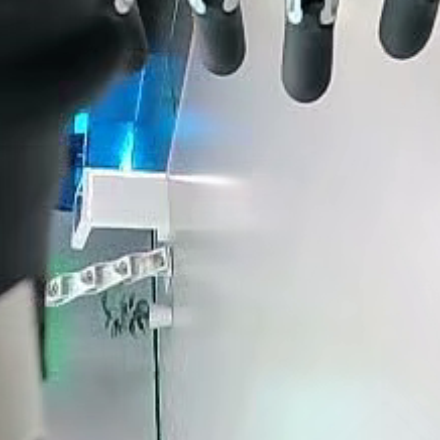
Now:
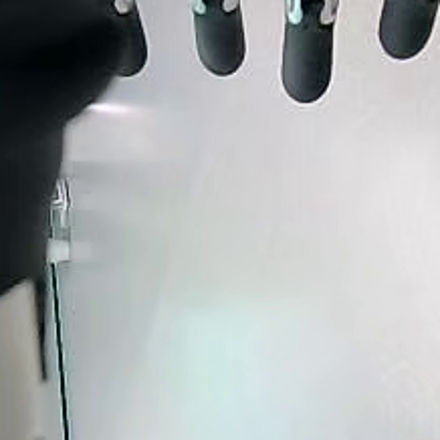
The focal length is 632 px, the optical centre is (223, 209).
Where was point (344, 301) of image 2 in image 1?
out of view
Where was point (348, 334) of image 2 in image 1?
out of view
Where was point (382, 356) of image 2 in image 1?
out of view
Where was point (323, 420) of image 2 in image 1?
out of view
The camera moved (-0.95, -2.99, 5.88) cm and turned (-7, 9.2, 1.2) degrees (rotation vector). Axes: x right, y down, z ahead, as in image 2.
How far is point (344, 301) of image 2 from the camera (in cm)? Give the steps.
Match in image 1: out of view, so can't triangulate
Depth by eye ~ 115.3 cm
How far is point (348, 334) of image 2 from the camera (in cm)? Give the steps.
Match in image 1: out of view, so can't triangulate
Depth by eye ~ 113.8 cm
